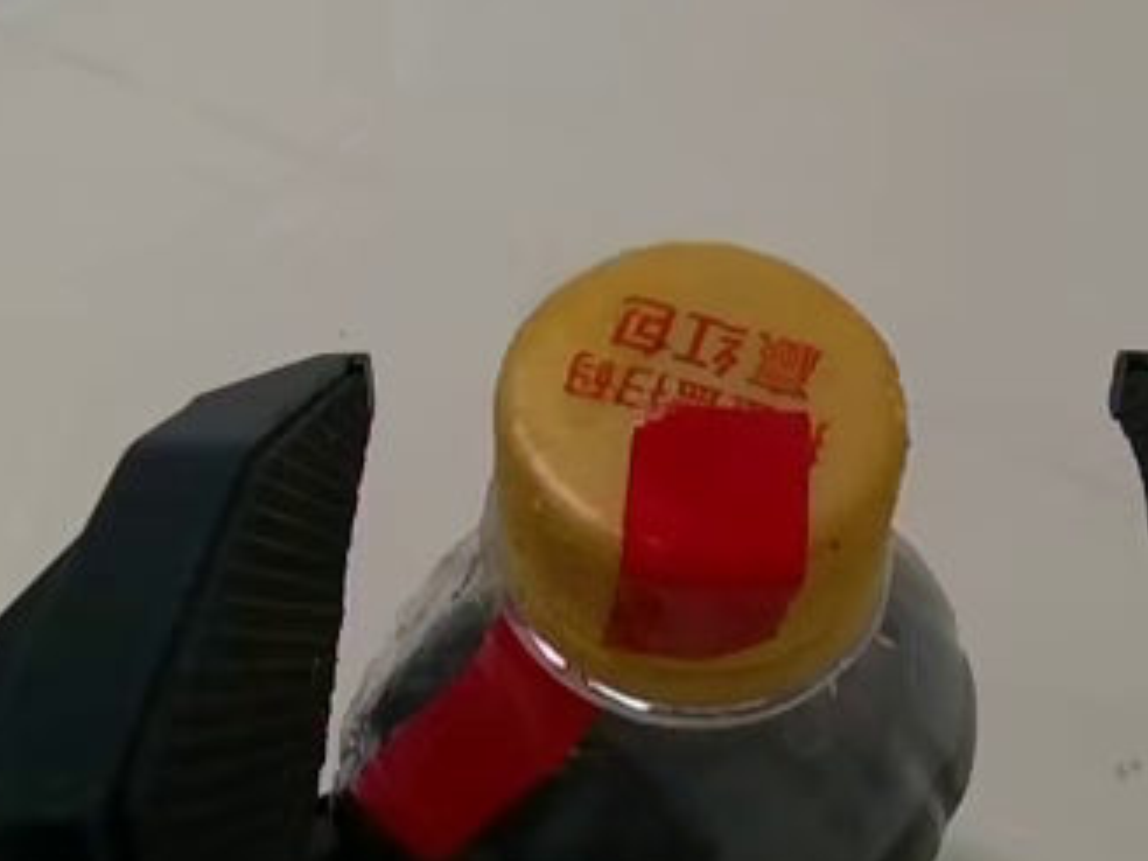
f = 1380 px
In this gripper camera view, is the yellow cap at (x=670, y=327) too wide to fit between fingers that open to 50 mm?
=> No
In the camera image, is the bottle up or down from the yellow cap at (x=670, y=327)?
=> Down
